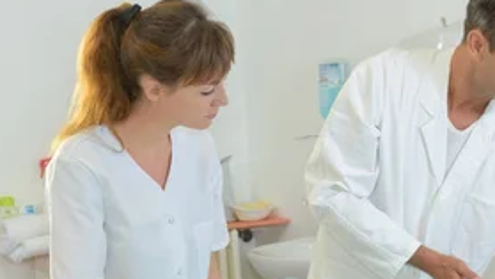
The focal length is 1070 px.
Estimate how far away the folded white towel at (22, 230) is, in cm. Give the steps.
Opposite edges: (0, 237), (48, 223)
True size ≈ 15.3 cm
Size in the image = √((48 - 0)² + (237 - 223)²) = 50 px
Distance from the camera = focal length × true size / size in the image = 1070 × 15.3 / 50 = 327.4 cm
